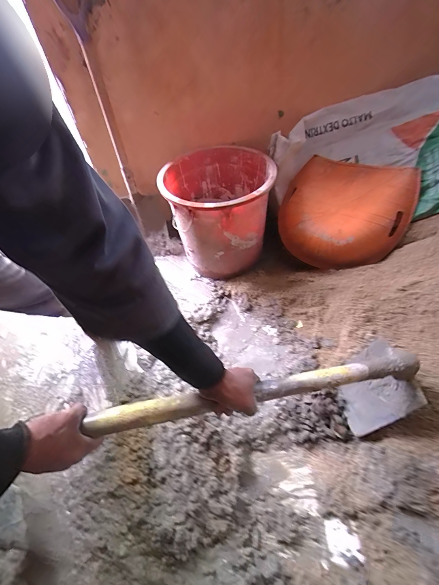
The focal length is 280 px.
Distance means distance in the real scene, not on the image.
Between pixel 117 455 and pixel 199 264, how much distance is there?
2.321 feet

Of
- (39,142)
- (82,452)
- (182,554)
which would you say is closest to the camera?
(39,142)

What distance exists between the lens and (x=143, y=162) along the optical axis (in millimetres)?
1118

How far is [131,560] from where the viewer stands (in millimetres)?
599

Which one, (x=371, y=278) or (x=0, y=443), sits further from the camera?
(x=371, y=278)

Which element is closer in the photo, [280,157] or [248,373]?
[248,373]

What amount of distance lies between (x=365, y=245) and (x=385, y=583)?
33.89 inches

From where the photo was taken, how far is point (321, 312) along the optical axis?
936 mm

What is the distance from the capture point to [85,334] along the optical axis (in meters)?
1.073

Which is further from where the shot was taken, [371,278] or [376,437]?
[371,278]

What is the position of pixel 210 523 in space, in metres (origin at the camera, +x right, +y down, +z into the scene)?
(-0.021, 0.528, 0.640)

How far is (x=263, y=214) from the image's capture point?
991mm

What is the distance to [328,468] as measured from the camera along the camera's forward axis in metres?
0.728

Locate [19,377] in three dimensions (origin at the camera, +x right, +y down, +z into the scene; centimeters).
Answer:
(-69.8, 29.7, 97.8)

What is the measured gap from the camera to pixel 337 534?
25.91 inches

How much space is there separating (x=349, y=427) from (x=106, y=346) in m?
0.829

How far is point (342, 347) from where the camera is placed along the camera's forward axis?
83.8 centimetres

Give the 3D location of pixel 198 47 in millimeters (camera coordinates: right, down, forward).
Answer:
(-68, -803, 918)

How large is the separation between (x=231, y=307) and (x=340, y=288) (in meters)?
0.392

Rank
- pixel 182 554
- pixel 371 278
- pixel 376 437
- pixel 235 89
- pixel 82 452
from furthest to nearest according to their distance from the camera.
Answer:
1. pixel 235 89
2. pixel 371 278
3. pixel 376 437
4. pixel 182 554
5. pixel 82 452

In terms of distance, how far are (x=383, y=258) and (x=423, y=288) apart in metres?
0.225

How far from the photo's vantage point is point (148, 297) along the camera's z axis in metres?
0.336

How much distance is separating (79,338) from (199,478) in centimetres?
66.4
